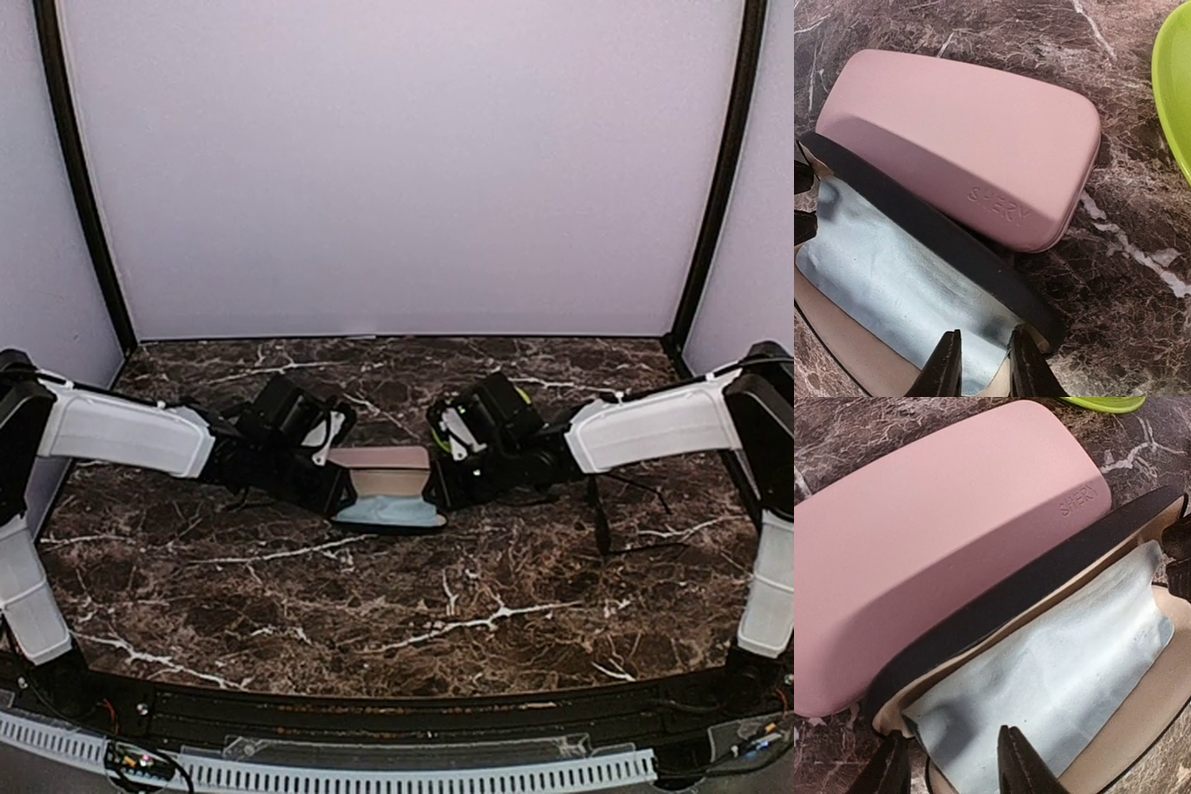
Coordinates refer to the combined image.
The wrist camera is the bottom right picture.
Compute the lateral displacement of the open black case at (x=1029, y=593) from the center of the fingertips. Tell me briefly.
I'd say 0.019 m right.

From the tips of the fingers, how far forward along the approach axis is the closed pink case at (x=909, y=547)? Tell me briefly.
Still 0.037 m.

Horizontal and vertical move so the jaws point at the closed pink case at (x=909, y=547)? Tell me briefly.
The offset is 0.015 m left and 0.053 m up.

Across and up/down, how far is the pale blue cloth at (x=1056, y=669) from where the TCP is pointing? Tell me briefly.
Slide 0.043 m right and 0.001 m up.

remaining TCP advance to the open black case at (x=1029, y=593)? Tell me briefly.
0.009 m more.

